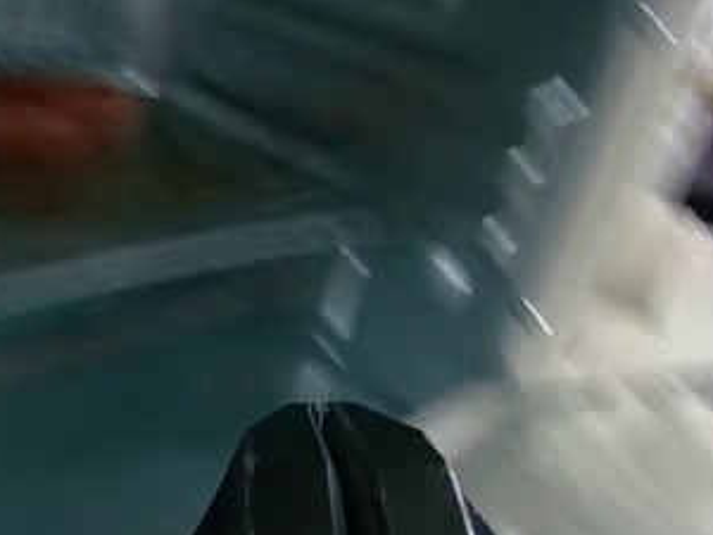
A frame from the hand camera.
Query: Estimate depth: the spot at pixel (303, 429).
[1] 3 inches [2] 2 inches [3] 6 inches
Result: [1]
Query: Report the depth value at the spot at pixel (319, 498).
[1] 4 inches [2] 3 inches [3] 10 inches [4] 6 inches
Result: [2]
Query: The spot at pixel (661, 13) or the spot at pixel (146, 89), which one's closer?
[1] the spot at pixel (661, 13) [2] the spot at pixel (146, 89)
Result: [1]
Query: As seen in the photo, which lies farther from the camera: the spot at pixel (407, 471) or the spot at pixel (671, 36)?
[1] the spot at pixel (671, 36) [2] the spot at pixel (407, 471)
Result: [1]
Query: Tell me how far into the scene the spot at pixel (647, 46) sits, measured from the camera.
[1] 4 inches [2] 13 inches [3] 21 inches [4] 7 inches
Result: [2]
